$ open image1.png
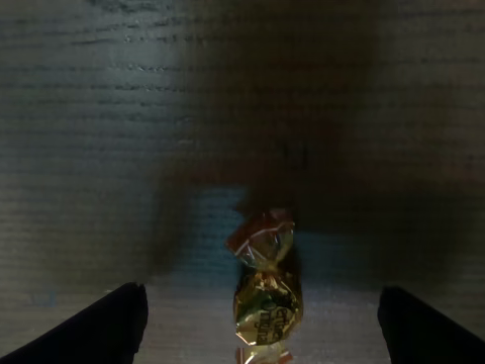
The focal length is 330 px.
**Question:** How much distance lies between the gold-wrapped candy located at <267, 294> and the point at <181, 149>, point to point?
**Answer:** I get 45 mm.

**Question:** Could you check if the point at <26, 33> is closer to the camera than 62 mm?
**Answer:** no

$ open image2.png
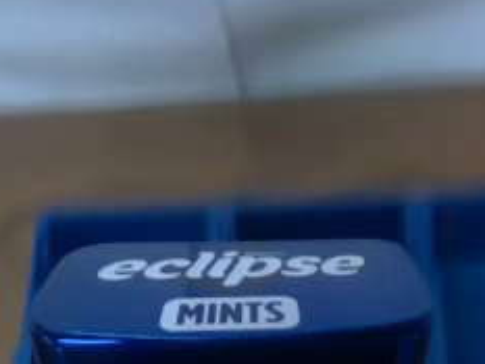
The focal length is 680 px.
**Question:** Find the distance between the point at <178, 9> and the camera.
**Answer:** I'd estimate 404 mm.

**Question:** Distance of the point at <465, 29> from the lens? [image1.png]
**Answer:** I'd say 73 mm.

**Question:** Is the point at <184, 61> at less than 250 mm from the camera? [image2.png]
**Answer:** no

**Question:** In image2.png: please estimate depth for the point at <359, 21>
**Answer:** Maybe 408 mm.

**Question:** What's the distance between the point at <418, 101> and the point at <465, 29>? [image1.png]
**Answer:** ~18 mm

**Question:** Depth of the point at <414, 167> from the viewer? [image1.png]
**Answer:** The depth is 86 mm.

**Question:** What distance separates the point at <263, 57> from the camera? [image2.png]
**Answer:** Estimated at 436 mm.

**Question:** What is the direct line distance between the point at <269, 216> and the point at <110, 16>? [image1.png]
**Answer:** Roughly 63 mm.

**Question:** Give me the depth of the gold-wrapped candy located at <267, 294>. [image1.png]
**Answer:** Depth: 88 mm.

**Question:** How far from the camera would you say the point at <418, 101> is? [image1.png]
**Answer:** It's 80 mm away.

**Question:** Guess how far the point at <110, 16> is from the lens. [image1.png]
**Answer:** About 80 mm from the camera.

